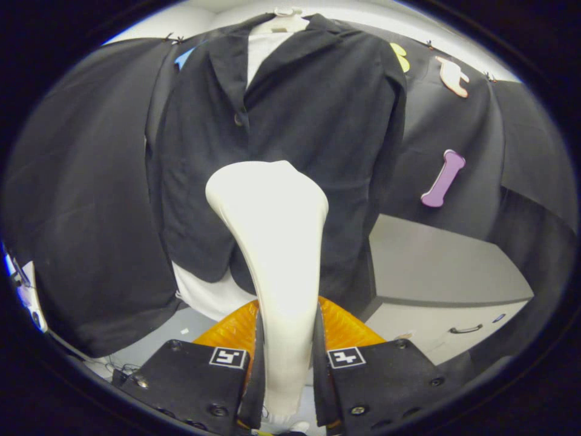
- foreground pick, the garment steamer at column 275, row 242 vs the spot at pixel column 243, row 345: spot at pixel column 243, row 345
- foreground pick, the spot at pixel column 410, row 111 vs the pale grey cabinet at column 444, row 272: pale grey cabinet at column 444, row 272
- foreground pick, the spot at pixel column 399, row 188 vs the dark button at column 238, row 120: dark button at column 238, row 120
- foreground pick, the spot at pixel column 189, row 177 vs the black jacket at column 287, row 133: black jacket at column 287, row 133
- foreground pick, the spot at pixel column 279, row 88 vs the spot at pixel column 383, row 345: spot at pixel column 383, row 345
